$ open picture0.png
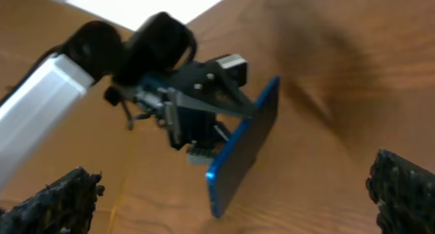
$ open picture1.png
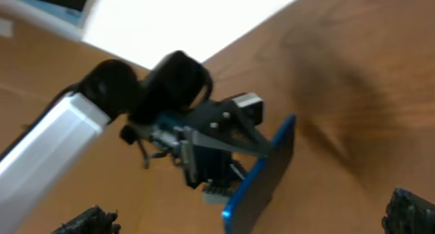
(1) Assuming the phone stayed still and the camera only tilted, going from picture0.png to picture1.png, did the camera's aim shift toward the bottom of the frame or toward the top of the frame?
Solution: toward the top of the frame
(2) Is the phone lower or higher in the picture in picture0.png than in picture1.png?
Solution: higher
